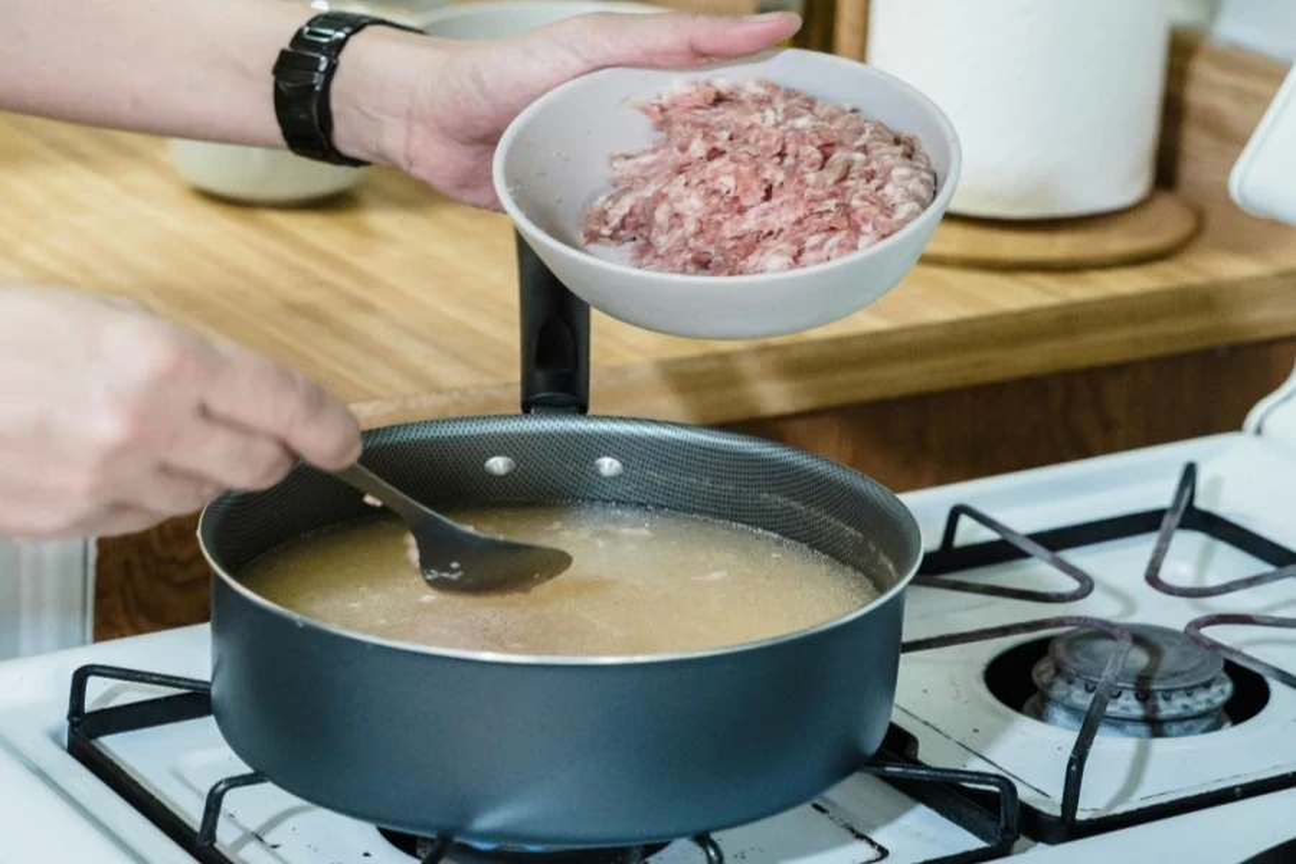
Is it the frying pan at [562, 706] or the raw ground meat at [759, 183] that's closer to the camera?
frying pan
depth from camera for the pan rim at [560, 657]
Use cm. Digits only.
90.4
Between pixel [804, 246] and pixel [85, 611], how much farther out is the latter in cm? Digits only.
17.5
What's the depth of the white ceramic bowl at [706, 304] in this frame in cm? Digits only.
105.9
